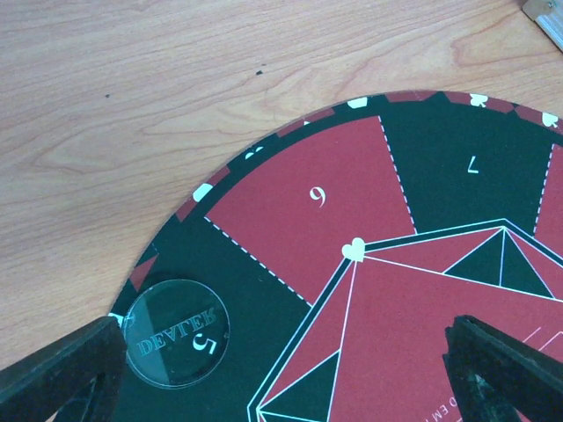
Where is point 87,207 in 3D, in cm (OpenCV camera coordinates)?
(-11.9, -0.3, 21.4)

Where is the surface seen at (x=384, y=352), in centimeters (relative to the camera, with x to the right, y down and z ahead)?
(6.6, 8.8, 21.4)

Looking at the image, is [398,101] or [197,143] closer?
[197,143]

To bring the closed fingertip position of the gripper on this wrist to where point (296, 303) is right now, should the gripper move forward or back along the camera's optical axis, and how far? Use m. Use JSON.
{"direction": "forward", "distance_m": 0.119}

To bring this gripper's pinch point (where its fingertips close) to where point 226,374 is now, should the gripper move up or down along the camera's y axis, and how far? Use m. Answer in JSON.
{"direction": "down", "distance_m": 0.060}

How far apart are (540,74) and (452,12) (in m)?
0.09

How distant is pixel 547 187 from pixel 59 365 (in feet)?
1.01

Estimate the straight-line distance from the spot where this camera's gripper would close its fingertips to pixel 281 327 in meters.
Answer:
0.12

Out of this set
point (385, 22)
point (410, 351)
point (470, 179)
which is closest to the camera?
point (410, 351)

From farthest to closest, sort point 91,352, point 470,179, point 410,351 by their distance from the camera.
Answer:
point 470,179, point 410,351, point 91,352

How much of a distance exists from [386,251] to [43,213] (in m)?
0.22

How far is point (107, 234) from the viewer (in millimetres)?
212

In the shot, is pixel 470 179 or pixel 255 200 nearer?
pixel 255 200

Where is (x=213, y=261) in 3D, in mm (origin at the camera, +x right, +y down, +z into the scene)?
(-41, 31, 214)

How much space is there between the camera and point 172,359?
19.6 centimetres

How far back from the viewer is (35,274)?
0.20 metres

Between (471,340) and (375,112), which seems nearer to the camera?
(471,340)

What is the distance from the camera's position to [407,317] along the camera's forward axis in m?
0.22

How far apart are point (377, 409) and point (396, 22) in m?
0.28

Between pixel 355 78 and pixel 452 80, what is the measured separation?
0.08 m

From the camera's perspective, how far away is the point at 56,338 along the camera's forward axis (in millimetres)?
197

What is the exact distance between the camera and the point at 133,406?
0.19 m

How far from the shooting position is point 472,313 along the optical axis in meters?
0.23

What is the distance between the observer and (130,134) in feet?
0.74

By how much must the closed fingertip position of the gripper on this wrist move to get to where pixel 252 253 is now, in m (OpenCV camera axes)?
(-0.018, -0.009, 0.122)

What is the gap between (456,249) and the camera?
0.23m

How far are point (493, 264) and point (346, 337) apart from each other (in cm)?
11.5
